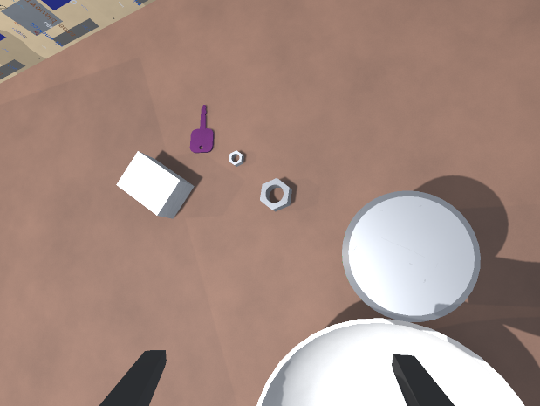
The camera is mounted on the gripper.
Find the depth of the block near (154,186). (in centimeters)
34.0 centimetres
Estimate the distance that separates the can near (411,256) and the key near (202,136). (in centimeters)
24.1 centimetres
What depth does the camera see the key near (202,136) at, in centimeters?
36.5 centimetres
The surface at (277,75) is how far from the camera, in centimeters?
35.8 centimetres
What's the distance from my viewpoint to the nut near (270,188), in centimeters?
33.3 centimetres
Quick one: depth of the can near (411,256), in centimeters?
20.1 centimetres
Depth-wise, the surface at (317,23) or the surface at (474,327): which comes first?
the surface at (474,327)
